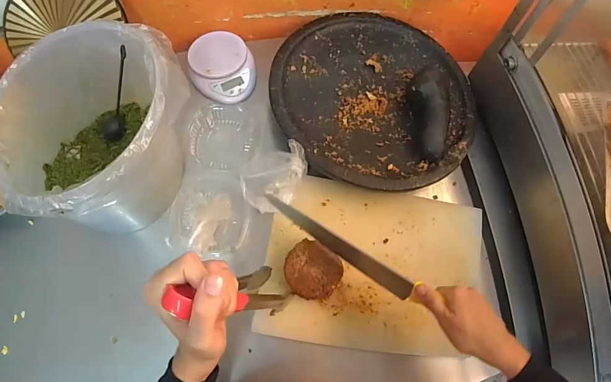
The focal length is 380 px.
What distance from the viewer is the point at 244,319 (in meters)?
0.53

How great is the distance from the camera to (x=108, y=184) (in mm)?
359

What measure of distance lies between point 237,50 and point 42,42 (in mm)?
343

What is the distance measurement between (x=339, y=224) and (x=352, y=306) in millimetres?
125

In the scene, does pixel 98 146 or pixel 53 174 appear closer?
pixel 53 174

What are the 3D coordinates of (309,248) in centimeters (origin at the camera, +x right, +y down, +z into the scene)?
(0.6, 8.1, 53.7)

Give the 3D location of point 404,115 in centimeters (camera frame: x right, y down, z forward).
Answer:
(17.3, -13.0, 64.1)

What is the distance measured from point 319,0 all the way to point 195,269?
1.870ft

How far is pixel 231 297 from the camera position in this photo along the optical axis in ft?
0.96

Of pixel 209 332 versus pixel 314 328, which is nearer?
pixel 209 332

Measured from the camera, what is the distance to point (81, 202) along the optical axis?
0.35 m

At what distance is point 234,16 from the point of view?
2.149 feet

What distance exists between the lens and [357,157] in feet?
1.94

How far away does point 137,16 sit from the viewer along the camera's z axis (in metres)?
0.59

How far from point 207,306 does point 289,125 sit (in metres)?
0.38

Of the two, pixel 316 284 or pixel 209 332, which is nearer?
pixel 209 332

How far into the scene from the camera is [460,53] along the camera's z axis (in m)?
0.85

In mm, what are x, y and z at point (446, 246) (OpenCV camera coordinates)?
(226, 88, 578)

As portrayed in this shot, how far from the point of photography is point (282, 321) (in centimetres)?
52.5

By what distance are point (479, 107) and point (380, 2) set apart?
0.27 meters

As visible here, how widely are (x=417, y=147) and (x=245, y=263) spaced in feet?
1.06
